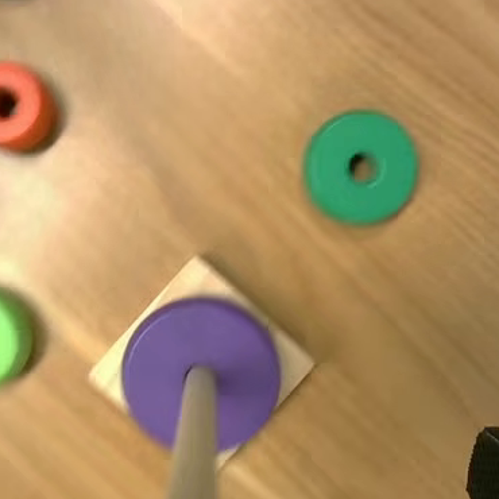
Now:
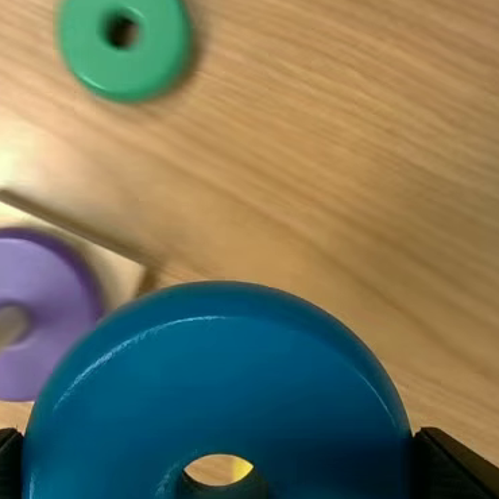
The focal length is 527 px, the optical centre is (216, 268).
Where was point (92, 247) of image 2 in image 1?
[276, 334]
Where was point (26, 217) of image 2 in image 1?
[230, 292]
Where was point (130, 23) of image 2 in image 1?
[365, 163]
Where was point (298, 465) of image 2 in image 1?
moved
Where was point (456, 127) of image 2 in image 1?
out of view
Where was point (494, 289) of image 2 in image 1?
out of view
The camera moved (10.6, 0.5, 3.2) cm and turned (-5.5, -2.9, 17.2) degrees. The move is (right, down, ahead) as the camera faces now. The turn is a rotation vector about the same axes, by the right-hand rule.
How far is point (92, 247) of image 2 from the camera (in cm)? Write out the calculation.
Same point in image 1: (276, 334)
Lens distortion: small
Corrected for the turn = (276, 334) rotated by (5.5, 2.9, -17.2) degrees = (312, 259)
Parallax in x = 312 - 92 = 220 px
Pixels from centre = 312 - 216 = 96 px
Depth = (focal length * move right - pixels from centre * move ahead) / parallax = (527 * 10.6 - 96 * 3.2) / 220 = (5586.2 - 307.2) / 220 = 5279 / 220 = 24.0 cm
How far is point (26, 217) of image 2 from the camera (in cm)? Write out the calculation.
Same point in image 1: (230, 292)
Lens distortion: small
Corrected for the turn = (230, 292) rotated by (5.5, 2.9, -17.2) degrees = (255, 233)
Parallax in x = 255 - 26 = 229 px
Pixels from centre = 255 - 216 = 39 px
Depth = (focal length * move right - pixels from centre * move ahead) / parallax = (527 * 10.6 - 39 * 3.2) / 229 = (5586.2 - 124.8) / 229 = 5461.4 / 229 = 23.8 cm
